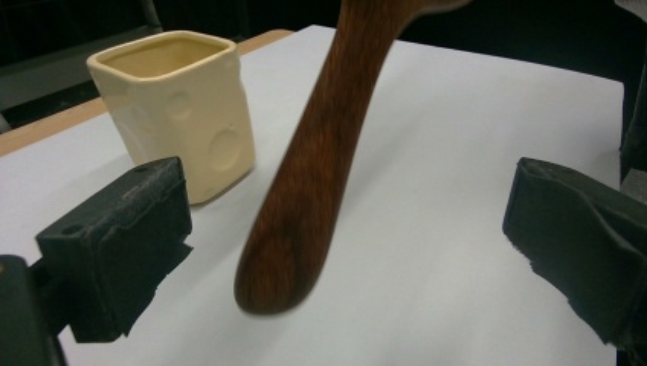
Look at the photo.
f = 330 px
Ranking the surface at <418, 220> and the handle seen at <305, 189> by distance from the camera, which comes out farther?
The surface at <418, 220>.

Could you estimate how far the surface at <147, 247> is from the camera?
2.5 inches.

How far is the surface at <380, 118> beyond the surface at <394, 305> as seen from the camera?
6.7 inches.

which one is more distant the surface at <432, 177> or the surface at <397, 316>
The surface at <432, 177>.

Work out how far the surface at <153, 52> is from the camera's viewpoint.
10.3 inches.

Find the real distance, not the image one, between the surface at <147, 247> and the handle seen at <305, 189>.
1.8 inches.

Length of the straight line joining the surface at <380, 118> and the surface at <397, 316>?
9.2 inches.

